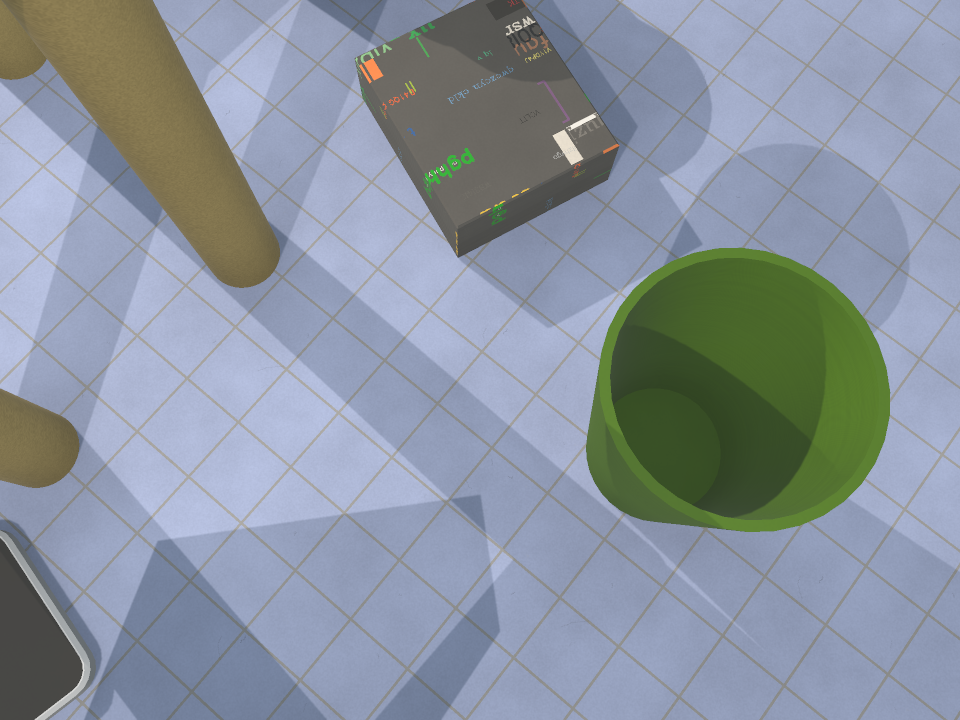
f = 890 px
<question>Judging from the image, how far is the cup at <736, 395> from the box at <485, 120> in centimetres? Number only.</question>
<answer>14.2</answer>
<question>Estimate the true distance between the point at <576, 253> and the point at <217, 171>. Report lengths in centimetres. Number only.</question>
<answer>15.1</answer>
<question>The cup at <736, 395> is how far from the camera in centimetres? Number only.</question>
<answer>31.7</answer>
